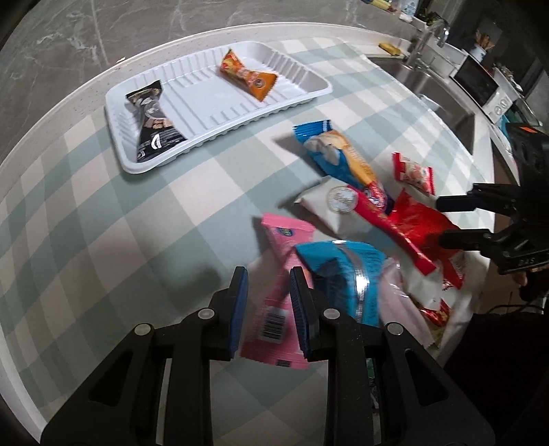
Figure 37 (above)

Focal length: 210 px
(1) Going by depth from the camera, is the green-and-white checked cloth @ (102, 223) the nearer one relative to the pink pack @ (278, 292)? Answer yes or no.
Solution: No
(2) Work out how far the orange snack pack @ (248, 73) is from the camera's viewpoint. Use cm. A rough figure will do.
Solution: Approx. 23 centimeters
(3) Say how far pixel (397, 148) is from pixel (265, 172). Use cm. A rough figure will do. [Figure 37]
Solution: Approx. 20 centimeters
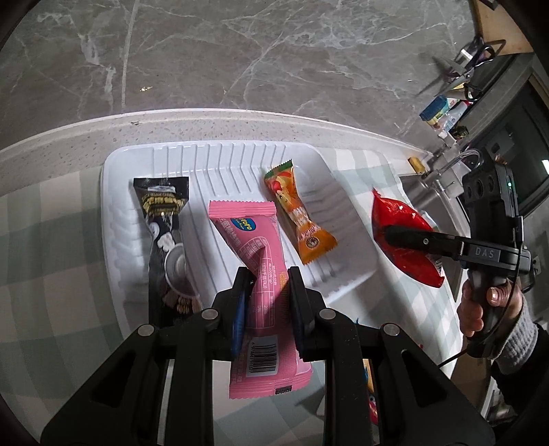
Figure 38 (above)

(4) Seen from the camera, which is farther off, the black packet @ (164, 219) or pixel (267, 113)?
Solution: Pixel (267, 113)
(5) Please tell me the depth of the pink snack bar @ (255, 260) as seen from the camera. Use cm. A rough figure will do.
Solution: Approx. 11 centimeters
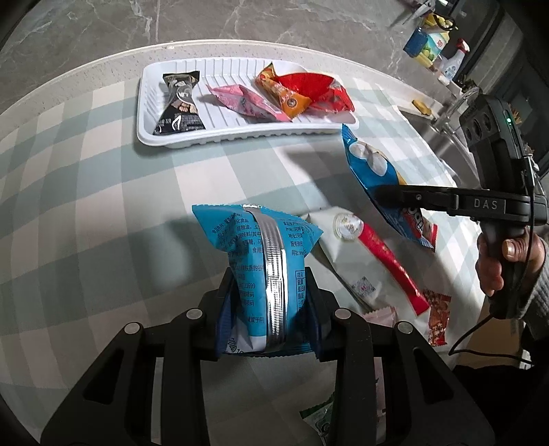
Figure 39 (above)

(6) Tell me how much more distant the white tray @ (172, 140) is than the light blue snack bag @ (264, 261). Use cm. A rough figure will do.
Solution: Approx. 7 centimeters
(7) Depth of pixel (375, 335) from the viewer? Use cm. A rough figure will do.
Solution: Approx. 7 centimeters
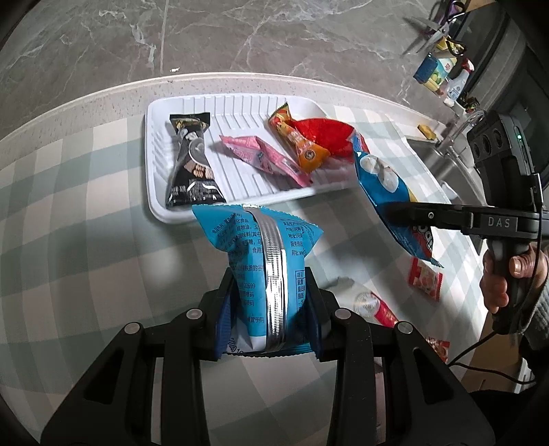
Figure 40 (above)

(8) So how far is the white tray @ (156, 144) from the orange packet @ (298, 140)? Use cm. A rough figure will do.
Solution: Approx. 17 centimeters
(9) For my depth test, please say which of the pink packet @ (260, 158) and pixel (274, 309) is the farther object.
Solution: The pink packet @ (260, 158)
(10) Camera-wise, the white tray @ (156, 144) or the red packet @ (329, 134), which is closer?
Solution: The white tray
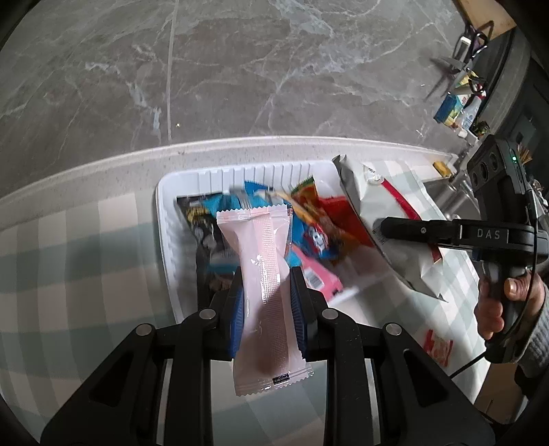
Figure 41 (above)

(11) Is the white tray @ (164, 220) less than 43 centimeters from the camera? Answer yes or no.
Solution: Yes
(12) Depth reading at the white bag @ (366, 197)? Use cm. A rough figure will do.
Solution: Approx. 18 centimeters
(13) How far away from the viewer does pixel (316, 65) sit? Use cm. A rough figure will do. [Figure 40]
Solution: Approx. 30 centimeters
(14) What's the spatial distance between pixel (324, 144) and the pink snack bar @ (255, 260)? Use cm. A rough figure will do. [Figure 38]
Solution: Approx. 29 centimeters
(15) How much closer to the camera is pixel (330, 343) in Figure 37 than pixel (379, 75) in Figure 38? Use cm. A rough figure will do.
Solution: 17 centimeters
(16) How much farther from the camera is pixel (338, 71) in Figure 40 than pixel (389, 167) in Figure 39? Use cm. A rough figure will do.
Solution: 17 centimeters
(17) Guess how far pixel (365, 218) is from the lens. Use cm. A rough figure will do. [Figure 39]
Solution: Approx. 21 centimeters
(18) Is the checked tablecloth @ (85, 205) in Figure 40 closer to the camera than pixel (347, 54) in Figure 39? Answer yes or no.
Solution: Yes
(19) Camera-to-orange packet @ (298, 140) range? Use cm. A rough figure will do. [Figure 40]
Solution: Approx. 25 centimeters
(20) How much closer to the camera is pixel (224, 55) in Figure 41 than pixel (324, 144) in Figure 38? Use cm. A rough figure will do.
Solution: 17 centimeters
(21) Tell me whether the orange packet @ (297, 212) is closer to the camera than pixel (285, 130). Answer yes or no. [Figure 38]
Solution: Yes
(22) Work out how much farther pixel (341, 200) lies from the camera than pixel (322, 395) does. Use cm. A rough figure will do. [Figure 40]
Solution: Approx. 12 centimeters
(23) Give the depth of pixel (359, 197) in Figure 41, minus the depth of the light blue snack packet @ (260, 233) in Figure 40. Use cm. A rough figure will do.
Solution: 9 centimeters
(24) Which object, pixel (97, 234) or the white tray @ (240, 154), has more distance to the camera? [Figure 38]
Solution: The white tray @ (240, 154)
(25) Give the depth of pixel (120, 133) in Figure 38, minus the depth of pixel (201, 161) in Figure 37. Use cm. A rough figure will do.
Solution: -5 centimeters
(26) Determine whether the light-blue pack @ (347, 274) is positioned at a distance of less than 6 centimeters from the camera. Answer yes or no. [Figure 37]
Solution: No
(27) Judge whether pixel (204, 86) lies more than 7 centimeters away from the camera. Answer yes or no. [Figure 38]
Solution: Yes
